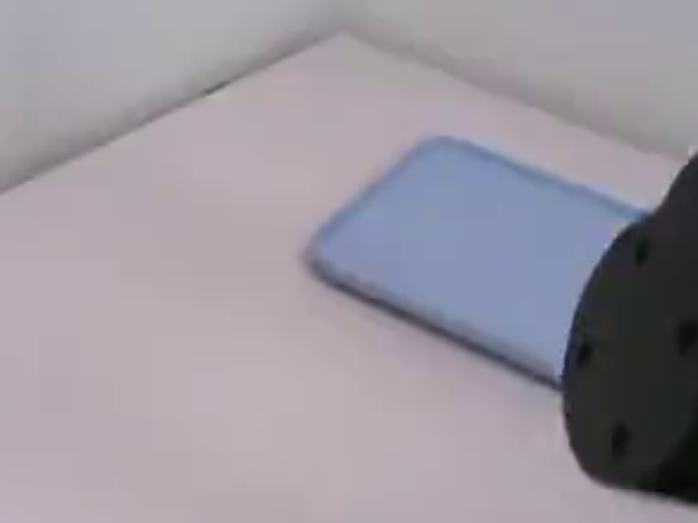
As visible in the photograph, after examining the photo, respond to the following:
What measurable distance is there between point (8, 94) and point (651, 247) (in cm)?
47.1

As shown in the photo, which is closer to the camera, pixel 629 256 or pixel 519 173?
pixel 629 256

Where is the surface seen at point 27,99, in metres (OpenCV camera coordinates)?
(-0.205, -0.103, 0.586)

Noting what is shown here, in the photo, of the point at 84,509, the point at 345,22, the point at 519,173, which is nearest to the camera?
the point at 84,509

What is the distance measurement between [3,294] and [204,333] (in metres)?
0.109

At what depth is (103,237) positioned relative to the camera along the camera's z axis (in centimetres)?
55.7

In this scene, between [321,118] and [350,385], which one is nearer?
[350,385]

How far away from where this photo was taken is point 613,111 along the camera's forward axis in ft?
3.061

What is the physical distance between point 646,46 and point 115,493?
0.693m

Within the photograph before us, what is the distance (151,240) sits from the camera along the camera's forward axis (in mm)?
568

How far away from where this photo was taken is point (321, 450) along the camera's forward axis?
17.61 inches

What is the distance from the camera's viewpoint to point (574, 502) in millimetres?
464

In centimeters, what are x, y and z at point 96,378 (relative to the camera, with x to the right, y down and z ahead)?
(-12.4, 5.7, 44.6)

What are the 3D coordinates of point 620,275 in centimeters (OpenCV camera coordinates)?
(5.6, 0.3, 20.1)

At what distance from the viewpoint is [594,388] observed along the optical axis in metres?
0.201

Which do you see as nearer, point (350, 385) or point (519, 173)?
point (350, 385)

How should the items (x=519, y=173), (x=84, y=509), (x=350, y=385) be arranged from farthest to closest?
(x=519, y=173), (x=350, y=385), (x=84, y=509)

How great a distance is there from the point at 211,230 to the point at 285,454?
202 mm

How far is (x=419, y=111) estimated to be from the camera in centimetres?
87.1

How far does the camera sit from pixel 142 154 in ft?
2.165

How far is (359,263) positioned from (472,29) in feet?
1.443

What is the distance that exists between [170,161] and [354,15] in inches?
15.62

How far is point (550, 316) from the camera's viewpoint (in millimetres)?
607
